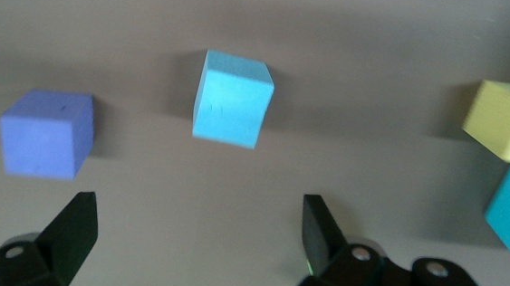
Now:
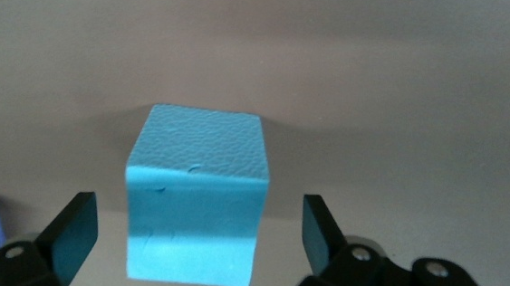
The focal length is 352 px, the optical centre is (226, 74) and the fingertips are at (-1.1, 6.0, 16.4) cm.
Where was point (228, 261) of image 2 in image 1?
[246, 128]
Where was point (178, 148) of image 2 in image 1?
[227, 67]
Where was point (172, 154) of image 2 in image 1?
[226, 68]
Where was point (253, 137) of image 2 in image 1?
[264, 69]
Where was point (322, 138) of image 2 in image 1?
[298, 80]
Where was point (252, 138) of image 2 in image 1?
[263, 70]
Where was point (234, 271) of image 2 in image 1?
[248, 135]
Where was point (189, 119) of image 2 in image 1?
[229, 57]
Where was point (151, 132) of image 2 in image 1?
[212, 59]
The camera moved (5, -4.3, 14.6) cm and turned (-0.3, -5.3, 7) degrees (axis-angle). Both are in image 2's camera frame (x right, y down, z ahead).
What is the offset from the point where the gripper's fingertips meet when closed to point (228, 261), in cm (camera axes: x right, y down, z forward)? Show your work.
Match in image 1: (246, 128)
Lens distortion: small
Corrected for the turn = (246, 128) rotated by (0.3, 5.3, -7) degrees = (285, 122)
Parallax in y = 122 - 261 = -139 px
Pixels from centre = 122 - 74 = 48 px
Depth = (focal length × move down - pixels from centre × move ahead) / parallax = (352 × (-4.3) - 48 × 14.6) / (-139) = (-1513.6 - 700.8) / (-139) = -2214.4 / (-139) = 15.9 cm
Right of the camera = (x - centre x) × depth / focal length = (228 - 226) × 15.9 / 352 = 0.1 cm
Down from the camera = (y - centre y) × depth / focal length = (261 - 74) × 15.9 / 352 = 8.4 cm
Offset = (right, down, depth) - fingertips = (0.1, 8.4, 15.9) - (-1.1, 6.0, 16.4) = (1.2, 2.4, -0.5) cm
Is that point where the fingertips would close? no
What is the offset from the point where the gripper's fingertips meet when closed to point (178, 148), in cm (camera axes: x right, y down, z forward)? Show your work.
Match in image 1: (227, 67)
Lens distortion: small
Corrected for the turn = (227, 67) rotated by (0.3, 5.3, -7) degrees = (259, 63)
Parallax in y = 63 - 148 = -85 px
Pixels from centre = 63 - 74 = -11 px
Depth = (focal length × move down - pixels from centre × move ahead) / parallax = (352 × (-4.3) - (-11) × 14.6) / (-85) = (-1513.6 - (-160.6)) / (-85) = -1353 / (-85) = 15.9 cm
Right of the camera = (x - centre x) × depth / focal length = (178 - 226) × 15.9 / 352 = -2.2 cm
Down from the camera = (y - centre y) × depth / focal length = (148 - 74) × 15.9 / 352 = 3.3 cm
Offset = (right, down, depth) - fingertips = (-2.2, 3.3, 15.9) - (-1.1, 6.0, 16.4) = (-1.1, -2.7, -0.5) cm
Is that point where the fingertips would close? no
